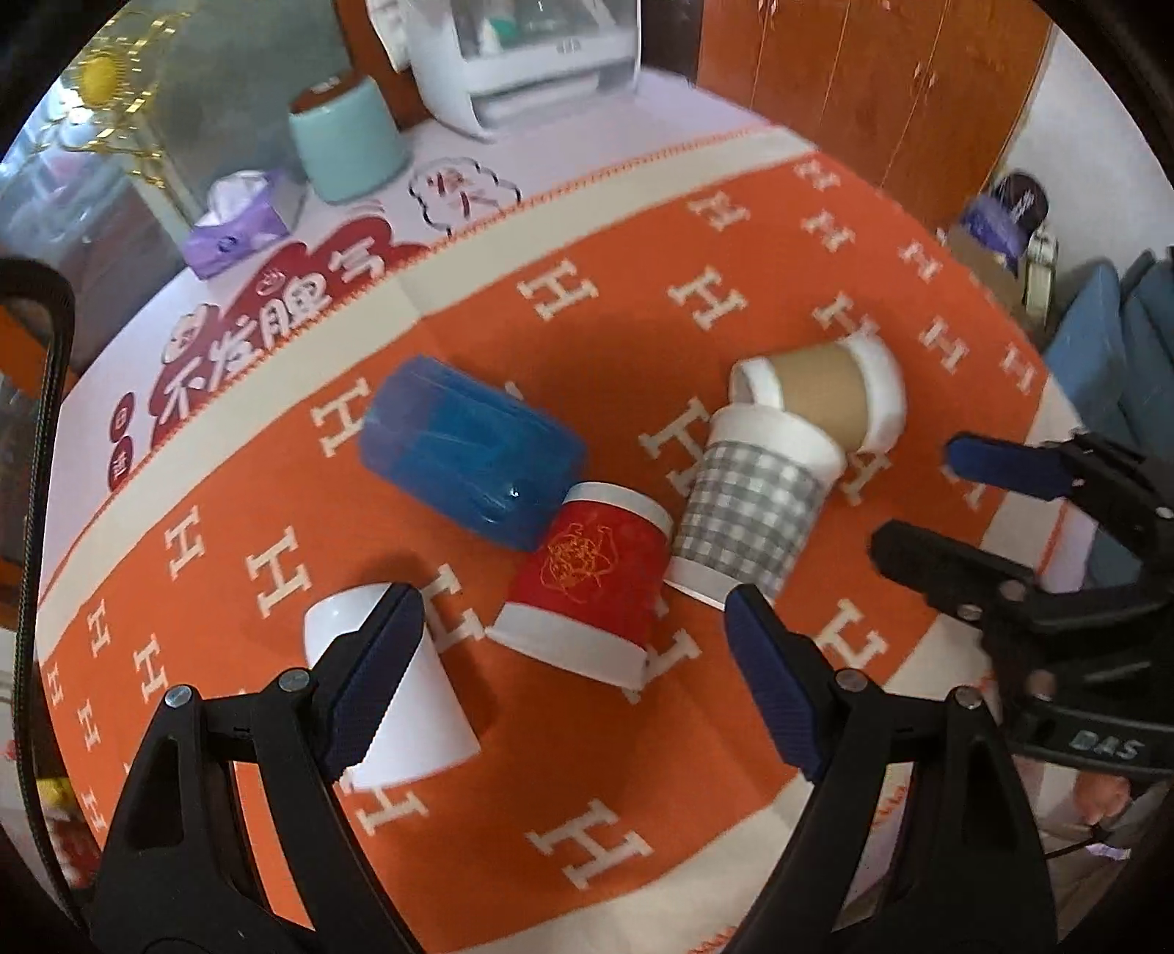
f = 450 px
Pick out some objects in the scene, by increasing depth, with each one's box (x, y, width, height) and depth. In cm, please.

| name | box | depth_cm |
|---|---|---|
| white paper cup | [304, 583, 177, 207] | 16.4 |
| red paper cup | [487, 482, 186, 208] | 16.9 |
| gray checkered paper cup | [666, 404, 180, 205] | 18.6 |
| white paper cup | [729, 331, 178, 123] | 20.3 |
| brown paper cup | [730, 332, 176, 122] | 20.5 |
| blue plastic cup | [360, 356, 226, 196] | 20.8 |
| orange tablecloth | [42, 128, 1034, 823] | 31.0 |
| teal canister | [290, 73, 120, 130] | 33.6 |
| purple tissue box | [182, 172, 124, 108] | 34.6 |

